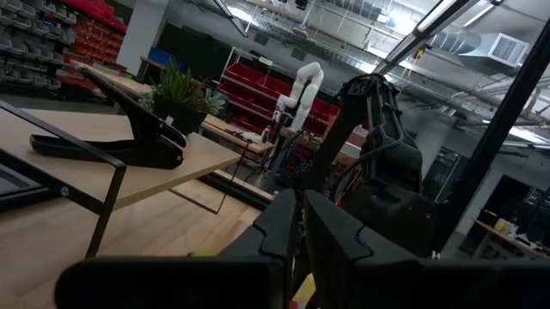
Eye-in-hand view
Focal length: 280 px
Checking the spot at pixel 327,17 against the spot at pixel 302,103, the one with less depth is the spot at pixel 302,103.
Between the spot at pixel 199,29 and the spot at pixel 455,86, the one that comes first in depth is the spot at pixel 455,86.
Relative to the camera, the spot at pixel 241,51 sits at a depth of 4.4 m.
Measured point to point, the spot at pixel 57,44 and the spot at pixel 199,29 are 1.9 m apart.
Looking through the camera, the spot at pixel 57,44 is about 3.3 m away.
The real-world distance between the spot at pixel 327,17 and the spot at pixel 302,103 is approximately 2.4 m.
